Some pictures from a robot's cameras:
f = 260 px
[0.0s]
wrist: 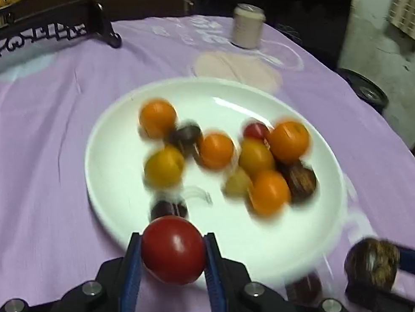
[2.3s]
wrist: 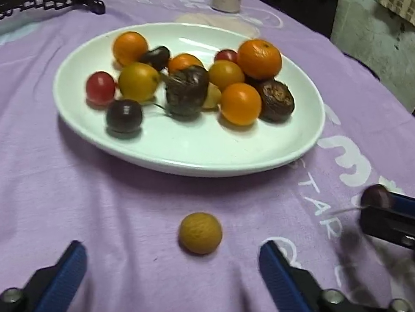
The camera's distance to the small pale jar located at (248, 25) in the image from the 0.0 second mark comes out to 44.9cm.
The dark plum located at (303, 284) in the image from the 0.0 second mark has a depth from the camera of 17.2cm.
